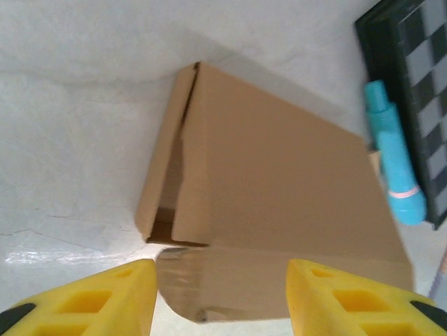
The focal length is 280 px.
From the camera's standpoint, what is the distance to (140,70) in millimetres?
226

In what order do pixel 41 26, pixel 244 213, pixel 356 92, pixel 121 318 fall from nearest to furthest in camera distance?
pixel 121 318 → pixel 244 213 → pixel 41 26 → pixel 356 92

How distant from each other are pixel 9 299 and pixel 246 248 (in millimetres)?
205

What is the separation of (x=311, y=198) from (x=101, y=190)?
17.2 cm

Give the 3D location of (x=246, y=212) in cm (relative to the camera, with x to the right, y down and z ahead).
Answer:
(1.4, 2.7, 16.9)

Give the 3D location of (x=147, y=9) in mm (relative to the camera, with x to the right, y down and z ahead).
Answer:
(-60, -126, 218)

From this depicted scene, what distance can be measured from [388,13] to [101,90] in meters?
0.303

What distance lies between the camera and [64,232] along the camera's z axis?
22.7 cm

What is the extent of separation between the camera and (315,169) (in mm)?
232

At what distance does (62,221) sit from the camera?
0.733ft

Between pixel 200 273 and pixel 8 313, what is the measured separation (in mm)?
88

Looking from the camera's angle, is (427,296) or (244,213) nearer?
(244,213)

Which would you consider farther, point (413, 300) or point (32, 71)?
point (32, 71)

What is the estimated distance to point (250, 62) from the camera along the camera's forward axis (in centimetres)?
27.1

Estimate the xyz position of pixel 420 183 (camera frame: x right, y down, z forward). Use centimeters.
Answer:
(28.8, 2.3, 40.6)

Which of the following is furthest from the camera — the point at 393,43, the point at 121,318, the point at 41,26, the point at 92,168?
the point at 393,43

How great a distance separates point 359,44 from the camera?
334 mm

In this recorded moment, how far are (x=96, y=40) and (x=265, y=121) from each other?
0.143 m

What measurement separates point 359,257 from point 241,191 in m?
0.113

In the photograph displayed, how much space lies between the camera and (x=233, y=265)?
0.149 meters

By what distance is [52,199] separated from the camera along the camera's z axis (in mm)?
217

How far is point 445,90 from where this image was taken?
0.371 m

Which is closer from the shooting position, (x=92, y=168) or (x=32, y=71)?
(x=32, y=71)
